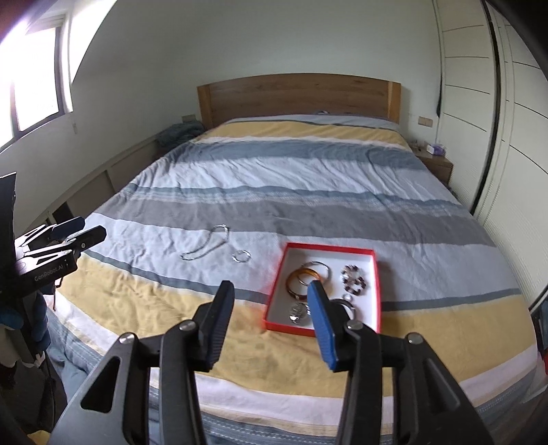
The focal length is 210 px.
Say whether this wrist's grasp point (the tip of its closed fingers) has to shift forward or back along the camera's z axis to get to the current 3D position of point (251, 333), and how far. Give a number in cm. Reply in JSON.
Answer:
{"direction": "forward", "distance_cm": 21.2}

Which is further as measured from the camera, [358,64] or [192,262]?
[358,64]

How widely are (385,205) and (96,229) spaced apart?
0.720 m

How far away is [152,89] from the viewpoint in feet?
4.894

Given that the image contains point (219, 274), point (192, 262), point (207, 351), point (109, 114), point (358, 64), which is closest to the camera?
point (207, 351)

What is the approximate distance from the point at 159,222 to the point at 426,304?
0.790 m

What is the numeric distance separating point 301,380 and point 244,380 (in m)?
0.091

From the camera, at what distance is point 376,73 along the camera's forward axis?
1.248 metres

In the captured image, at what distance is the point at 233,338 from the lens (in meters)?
0.333

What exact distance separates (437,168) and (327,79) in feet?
3.899

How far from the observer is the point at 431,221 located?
531 mm

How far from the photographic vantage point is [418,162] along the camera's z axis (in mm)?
964

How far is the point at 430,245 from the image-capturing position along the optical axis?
455mm

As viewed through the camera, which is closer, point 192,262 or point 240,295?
point 240,295

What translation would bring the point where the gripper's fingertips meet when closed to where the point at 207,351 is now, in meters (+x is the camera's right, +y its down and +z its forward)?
(-0.026, 0.011, -0.059)

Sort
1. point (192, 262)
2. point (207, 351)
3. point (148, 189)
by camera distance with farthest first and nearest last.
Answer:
point (148, 189)
point (192, 262)
point (207, 351)

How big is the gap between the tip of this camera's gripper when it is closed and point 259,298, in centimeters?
29.0

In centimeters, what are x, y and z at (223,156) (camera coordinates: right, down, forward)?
(-26.7, -41.4, 111.3)

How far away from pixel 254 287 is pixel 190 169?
819mm

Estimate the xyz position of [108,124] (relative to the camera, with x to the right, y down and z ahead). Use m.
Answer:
(-1.300, -0.847, 1.143)

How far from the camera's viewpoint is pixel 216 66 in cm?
145.4

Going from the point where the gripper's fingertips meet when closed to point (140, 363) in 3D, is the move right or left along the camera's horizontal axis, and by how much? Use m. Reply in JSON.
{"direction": "left", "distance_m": 0.054}

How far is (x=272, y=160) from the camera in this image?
3.212 feet

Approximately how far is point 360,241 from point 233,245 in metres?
0.324

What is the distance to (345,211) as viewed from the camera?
608mm

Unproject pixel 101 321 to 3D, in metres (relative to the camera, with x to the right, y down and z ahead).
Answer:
(-0.405, 0.218, 0.343)

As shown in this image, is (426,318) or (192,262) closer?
(426,318)
